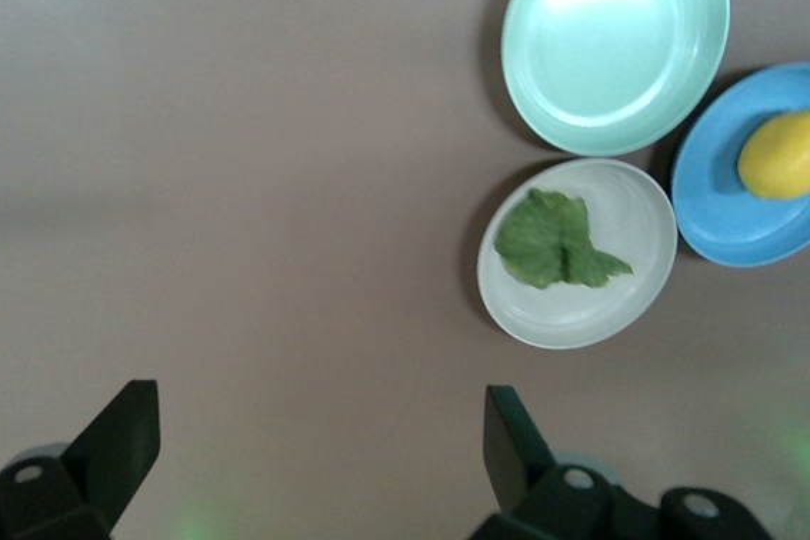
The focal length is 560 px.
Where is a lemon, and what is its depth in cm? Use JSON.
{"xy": [776, 155], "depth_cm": 48.9}
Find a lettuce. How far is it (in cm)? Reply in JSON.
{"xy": [553, 242], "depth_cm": 51.6}
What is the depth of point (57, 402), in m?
0.538
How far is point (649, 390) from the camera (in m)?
0.620
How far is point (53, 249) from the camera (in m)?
0.486
